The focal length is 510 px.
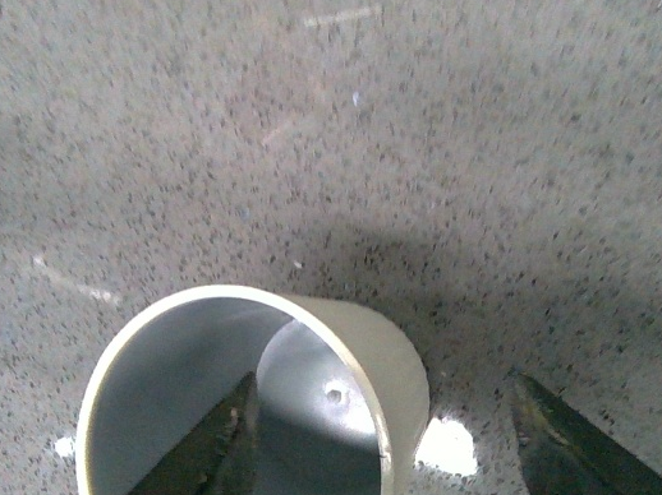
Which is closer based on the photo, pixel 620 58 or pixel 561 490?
pixel 561 490

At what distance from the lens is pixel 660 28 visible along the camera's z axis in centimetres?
18.5

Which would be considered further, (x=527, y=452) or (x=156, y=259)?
(x=156, y=259)

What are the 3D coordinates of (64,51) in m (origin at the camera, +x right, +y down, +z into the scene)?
(-0.140, -0.103, 0.270)

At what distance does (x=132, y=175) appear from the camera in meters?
0.248

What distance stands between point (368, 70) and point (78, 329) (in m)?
0.183

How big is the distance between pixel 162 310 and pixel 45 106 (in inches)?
8.01

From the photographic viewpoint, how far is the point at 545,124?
193mm

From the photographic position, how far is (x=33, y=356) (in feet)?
0.834

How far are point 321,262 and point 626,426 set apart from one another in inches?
5.04

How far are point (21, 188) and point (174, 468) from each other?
252 millimetres

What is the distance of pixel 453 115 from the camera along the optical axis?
0.670 feet

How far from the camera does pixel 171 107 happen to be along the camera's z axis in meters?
0.246

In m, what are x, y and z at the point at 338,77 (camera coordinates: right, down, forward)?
(0.003, -0.073, 0.222)

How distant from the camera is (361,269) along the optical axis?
20.8cm

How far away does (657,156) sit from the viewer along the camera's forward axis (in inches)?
7.11

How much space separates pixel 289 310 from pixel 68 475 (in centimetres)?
19.7

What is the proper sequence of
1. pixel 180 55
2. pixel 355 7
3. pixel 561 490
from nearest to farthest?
pixel 561 490 → pixel 355 7 → pixel 180 55

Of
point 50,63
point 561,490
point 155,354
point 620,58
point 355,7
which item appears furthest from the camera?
point 50,63

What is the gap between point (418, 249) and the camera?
202 millimetres

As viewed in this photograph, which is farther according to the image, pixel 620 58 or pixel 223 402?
pixel 620 58

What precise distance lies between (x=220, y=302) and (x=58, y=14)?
231 mm

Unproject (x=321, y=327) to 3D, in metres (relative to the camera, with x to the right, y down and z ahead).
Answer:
(-0.002, 0.018, 0.111)
